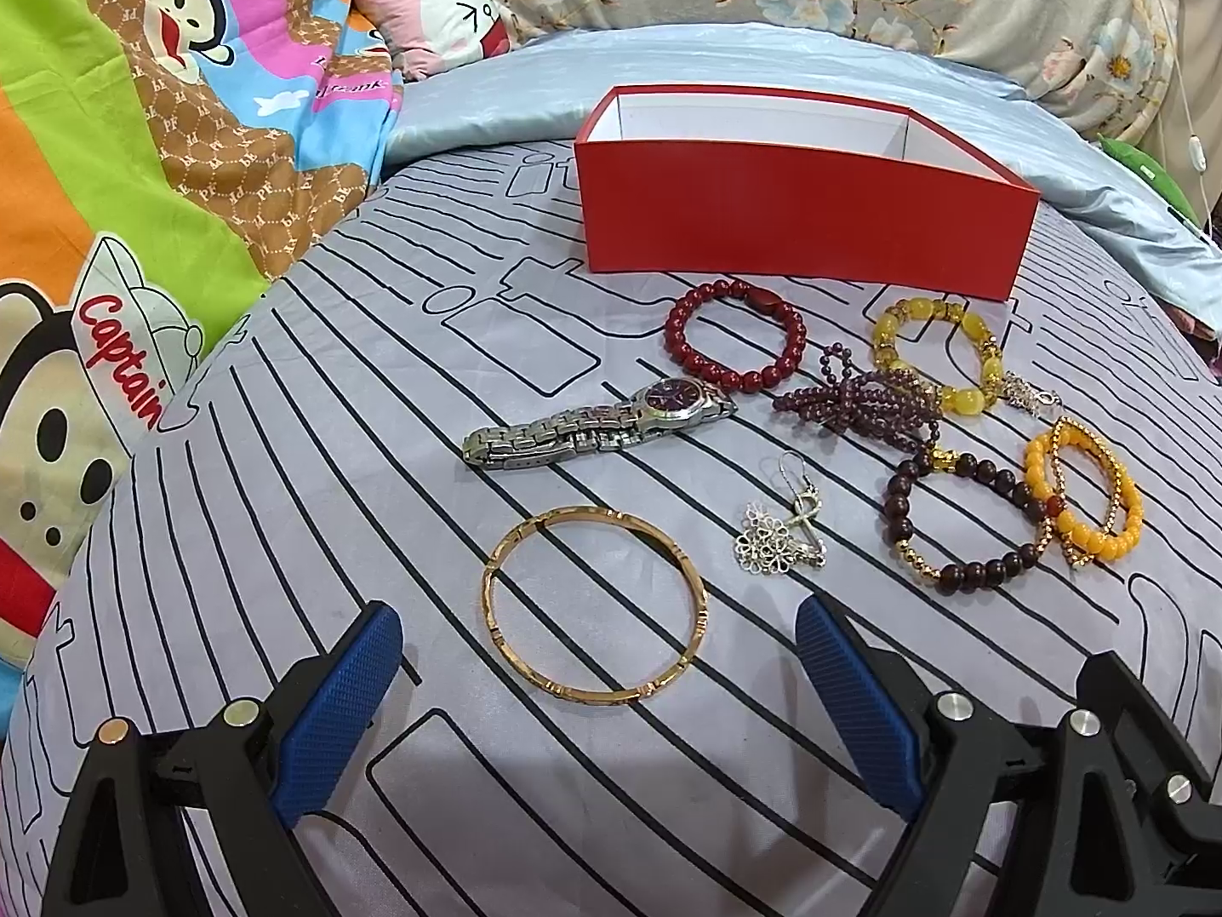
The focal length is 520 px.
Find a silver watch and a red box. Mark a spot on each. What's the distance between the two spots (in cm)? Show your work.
Silver watch: at (671, 404), depth ~ 17.1 cm
Red box: at (695, 177), depth ~ 19.7 cm
Difference across the image ~ 10.2 cm
Depth difference = 19.7 - 17.1 = 2.6 cm
Distance = sqrt(difference across the image**2 + depth difference**2) = sqrt(10.2**2 + 2.6**2) = 10.5 cm
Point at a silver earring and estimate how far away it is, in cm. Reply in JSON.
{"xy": [766, 546], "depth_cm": 13.9}
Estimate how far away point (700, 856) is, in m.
0.086
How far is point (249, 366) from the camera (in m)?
0.224
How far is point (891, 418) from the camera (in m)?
0.160
